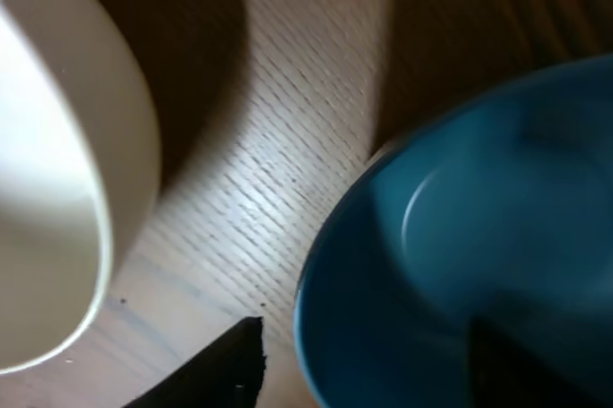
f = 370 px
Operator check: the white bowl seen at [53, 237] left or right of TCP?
left
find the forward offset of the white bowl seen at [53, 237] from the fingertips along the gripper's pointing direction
approximately 7.9 centimeters
